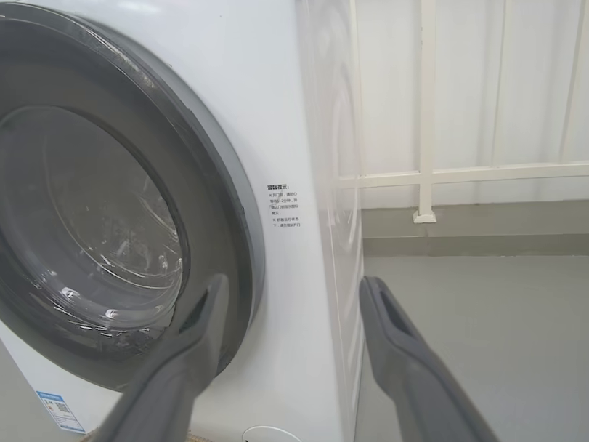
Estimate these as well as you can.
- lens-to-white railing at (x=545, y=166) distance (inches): 43
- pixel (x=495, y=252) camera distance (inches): 43
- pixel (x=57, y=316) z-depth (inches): 20
